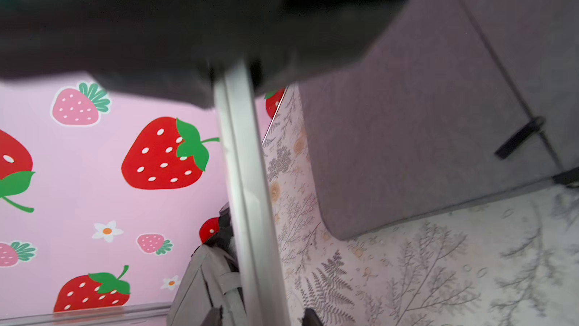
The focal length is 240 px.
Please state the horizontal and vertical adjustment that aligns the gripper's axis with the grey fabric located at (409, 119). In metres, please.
0.149 m to the right; 0.020 m up
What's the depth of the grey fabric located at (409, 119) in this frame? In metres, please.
0.255 m
